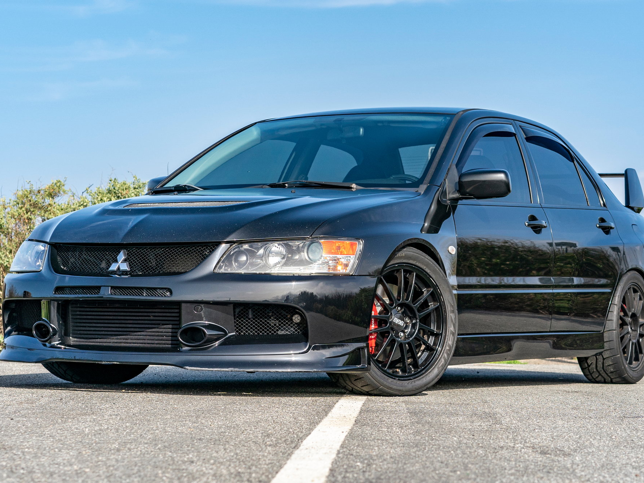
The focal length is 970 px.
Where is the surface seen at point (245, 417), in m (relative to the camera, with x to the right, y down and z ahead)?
(-0.33, 0.75, 4.13)

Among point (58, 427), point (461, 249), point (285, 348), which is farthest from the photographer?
point (461, 249)

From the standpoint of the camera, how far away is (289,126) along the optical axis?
6784 millimetres

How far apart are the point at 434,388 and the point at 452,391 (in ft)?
0.72

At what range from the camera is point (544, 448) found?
359 centimetres

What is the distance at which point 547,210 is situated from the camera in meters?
6.44

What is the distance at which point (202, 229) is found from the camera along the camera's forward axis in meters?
4.83

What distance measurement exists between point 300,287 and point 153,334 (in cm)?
80

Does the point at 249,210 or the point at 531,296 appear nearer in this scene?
the point at 249,210

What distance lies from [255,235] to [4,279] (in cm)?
157

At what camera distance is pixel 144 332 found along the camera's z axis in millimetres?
4865

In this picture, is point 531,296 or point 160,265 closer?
point 160,265

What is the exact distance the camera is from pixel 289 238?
187 inches

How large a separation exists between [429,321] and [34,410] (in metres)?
2.14

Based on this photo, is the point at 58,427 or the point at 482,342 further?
the point at 482,342

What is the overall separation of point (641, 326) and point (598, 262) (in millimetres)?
1034

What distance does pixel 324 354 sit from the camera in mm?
4703

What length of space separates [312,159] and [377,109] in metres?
0.69

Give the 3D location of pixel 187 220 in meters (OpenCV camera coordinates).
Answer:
(-0.68, -0.11, 4.92)

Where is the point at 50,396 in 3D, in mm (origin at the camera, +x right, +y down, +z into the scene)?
(-1365, 782, 4874)

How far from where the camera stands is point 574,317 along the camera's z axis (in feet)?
21.6

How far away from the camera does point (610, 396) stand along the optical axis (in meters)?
5.83

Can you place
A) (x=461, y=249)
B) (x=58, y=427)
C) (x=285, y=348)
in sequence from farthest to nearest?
(x=461, y=249), (x=285, y=348), (x=58, y=427)
